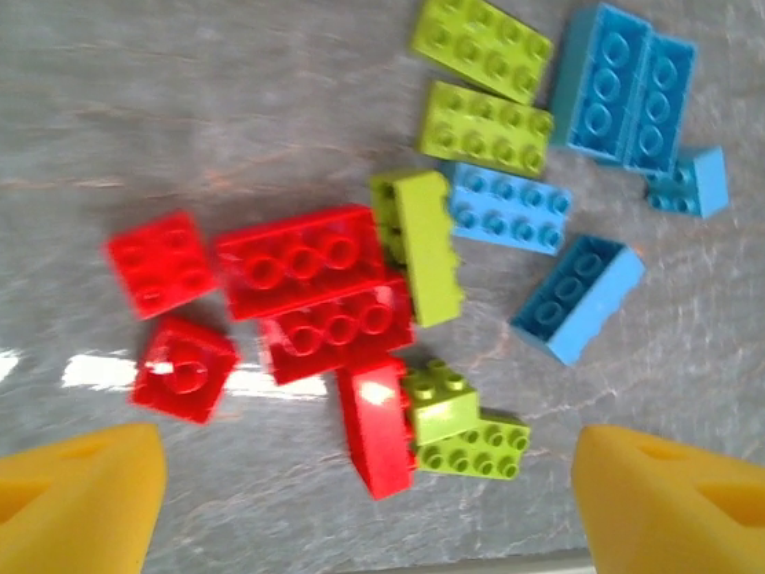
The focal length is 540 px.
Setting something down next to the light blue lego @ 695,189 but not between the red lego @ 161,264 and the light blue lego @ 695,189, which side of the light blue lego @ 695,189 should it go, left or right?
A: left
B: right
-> B
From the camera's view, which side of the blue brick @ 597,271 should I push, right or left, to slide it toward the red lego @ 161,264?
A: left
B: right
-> B
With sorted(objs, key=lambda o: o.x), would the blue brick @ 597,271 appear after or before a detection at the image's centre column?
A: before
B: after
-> B
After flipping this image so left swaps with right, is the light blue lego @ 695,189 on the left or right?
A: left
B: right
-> A
